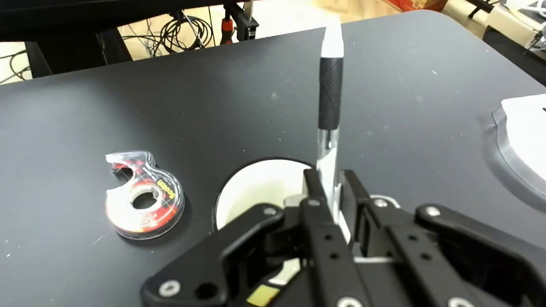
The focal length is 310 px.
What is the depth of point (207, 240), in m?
0.104
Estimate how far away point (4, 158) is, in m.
0.299
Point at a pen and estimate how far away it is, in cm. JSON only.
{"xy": [332, 51], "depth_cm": 15.8}
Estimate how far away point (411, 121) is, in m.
0.410
